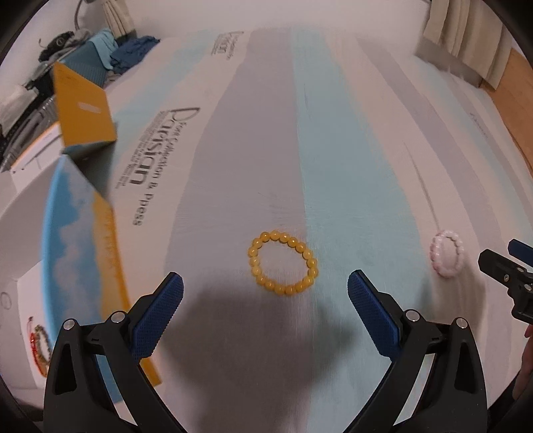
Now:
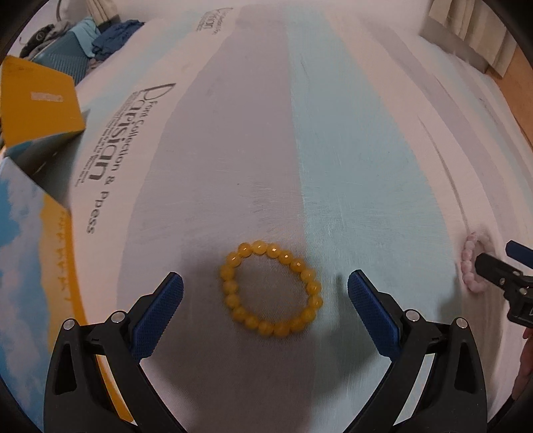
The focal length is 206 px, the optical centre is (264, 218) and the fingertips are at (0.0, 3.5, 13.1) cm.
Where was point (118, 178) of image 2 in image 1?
[160, 184]
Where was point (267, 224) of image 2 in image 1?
[280, 220]
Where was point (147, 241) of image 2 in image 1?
[191, 231]
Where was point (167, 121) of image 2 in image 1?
[198, 142]
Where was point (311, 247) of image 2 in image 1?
[310, 236]
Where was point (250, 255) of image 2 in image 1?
[268, 240]
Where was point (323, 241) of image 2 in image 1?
[319, 232]
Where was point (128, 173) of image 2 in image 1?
[169, 181]
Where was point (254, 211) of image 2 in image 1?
[270, 211]
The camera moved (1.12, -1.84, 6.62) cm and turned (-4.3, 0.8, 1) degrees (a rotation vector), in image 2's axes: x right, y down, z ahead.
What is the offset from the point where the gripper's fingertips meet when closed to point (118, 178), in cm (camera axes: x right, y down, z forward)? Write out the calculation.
Match in image 1: (160, 184)
Lens distortion: too large to triangulate
Depth ≈ 17.2 cm
Right of the camera ≈ -15.3 cm
Down from the camera ≈ -4.2 cm
Offset = (right, down, depth) - fingertips = (-15.3, -4.2, 17.2) - (0.0, 3.5, 13.1) = (-15.3, -7.7, 4.1) cm
Between the fingers? no
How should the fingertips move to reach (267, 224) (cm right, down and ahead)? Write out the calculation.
Match in image 1: (280, 220)
Lens distortion: small
With the camera's turn undone = (280, 220) rotated by (4.3, -0.8, -1) degrees = (277, 204)
Shift in y = 204 - 224 = -20 px
Pixels from centre = 204 - 218 = -14 px
Depth = (focal length * move down - pixels from centre * move ahead) / shift = (206 * (-1.84) - (-14) * 6.62) / (-20) = (-379.04 - (-92.68)) / (-20) = -286.36 / (-20) = 14.3 cm
Right of the camera = (x - centre x) * depth / focal length = (267 - 264) * 14.3 / 206 = 0.2 cm
Down from the camera = (y - centre y) * depth / focal length = (224 - 218) * 14.3 / 206 = 0.4 cm
Offset = (right, down, depth) - fingertips = (0.2, 0.4, 14.3) - (0.0, 3.5, 13.1) = (0.2, -3.1, 1.2) cm
Between the fingers? no
